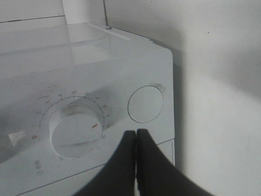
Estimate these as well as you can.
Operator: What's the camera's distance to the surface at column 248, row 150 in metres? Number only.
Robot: 0.150
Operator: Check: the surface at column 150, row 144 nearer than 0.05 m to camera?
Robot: nope
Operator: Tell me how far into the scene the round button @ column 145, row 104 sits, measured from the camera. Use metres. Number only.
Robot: 0.187
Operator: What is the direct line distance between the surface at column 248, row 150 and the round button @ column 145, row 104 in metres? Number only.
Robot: 0.083
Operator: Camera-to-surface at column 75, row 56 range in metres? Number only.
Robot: 0.178
